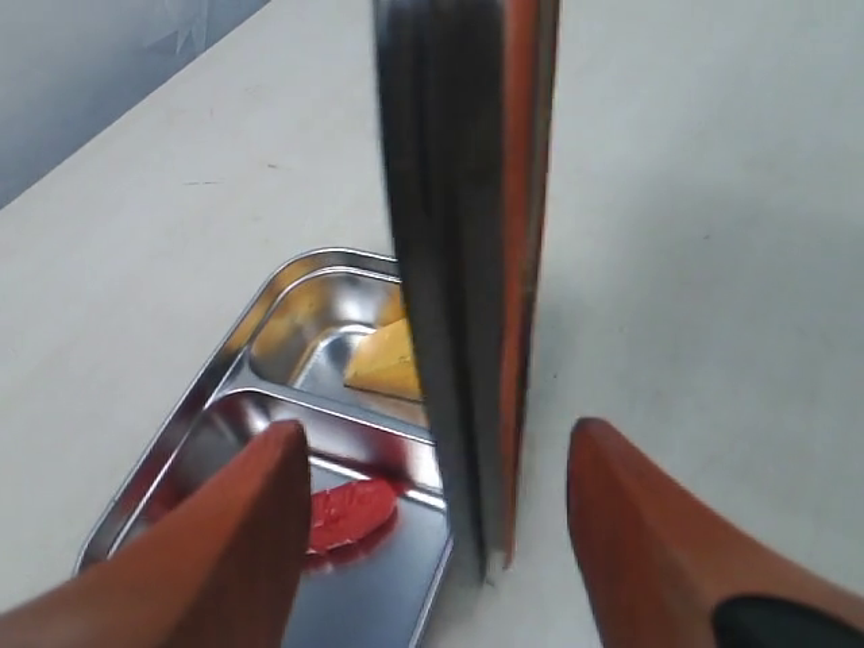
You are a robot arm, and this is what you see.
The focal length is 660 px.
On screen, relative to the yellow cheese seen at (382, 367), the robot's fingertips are lower.
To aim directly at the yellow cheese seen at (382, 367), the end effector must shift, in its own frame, down.
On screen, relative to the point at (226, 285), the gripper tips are lower.
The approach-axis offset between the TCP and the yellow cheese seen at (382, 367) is 0.223 metres.
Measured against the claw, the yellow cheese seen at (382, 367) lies left.
